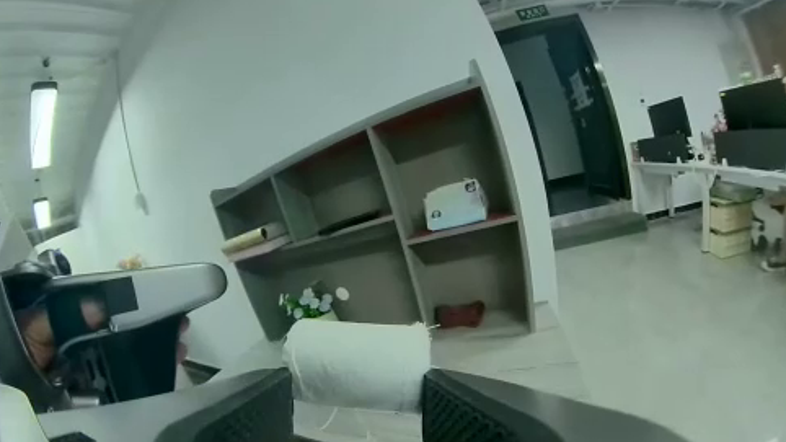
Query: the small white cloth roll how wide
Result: 0.029 m.
